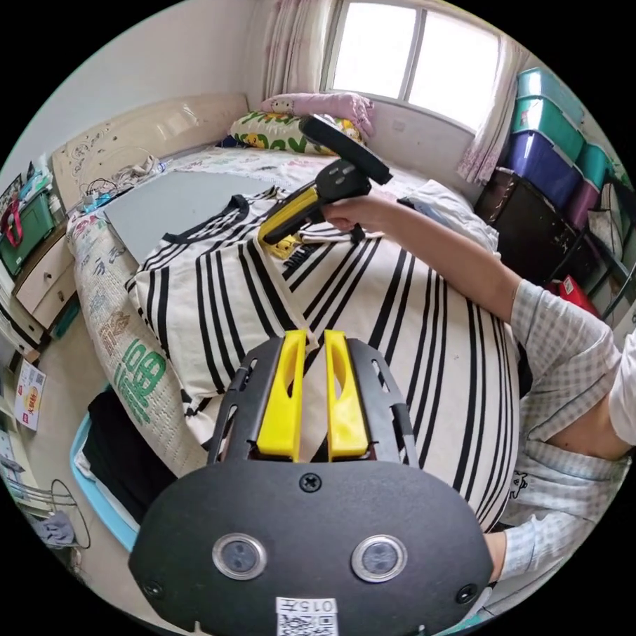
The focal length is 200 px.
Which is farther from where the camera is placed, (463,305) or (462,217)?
(462,217)

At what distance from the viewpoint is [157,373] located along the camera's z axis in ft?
0.87

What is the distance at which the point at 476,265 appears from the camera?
351 millimetres

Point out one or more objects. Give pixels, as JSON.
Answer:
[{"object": "pillows", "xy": [286, 128]}, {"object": "headboard", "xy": [151, 125]}]

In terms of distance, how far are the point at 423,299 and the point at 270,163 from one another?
1305mm

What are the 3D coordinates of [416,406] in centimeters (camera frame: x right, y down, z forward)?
(14.9, 13.2, 25.8)

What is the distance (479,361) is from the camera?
1.018 ft

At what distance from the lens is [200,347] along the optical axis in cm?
29.0

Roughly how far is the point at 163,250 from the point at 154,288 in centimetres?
15.6

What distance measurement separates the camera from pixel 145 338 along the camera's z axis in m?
0.30

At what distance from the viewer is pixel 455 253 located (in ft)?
1.18

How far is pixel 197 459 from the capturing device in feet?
0.69

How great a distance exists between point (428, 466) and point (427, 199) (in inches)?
40.07

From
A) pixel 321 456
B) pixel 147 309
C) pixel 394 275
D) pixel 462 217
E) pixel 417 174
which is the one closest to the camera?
pixel 321 456

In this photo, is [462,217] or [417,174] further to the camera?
[417,174]

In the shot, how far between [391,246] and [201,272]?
48.6cm

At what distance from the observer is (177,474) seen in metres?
0.20

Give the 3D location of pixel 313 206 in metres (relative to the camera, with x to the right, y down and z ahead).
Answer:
(-0.007, -0.192, 0.309)
